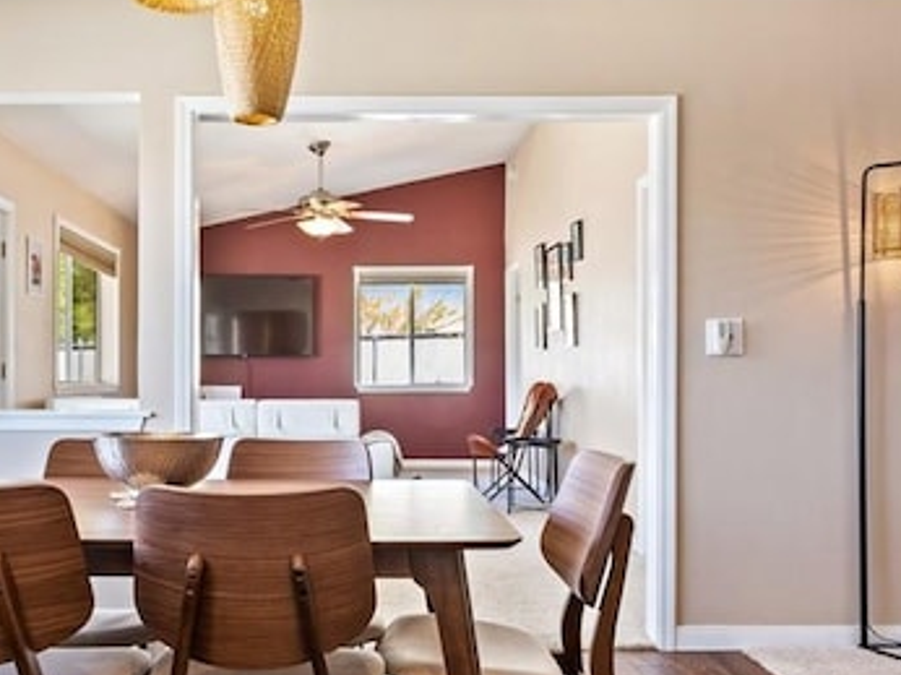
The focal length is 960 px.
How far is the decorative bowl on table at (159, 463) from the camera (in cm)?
193.3
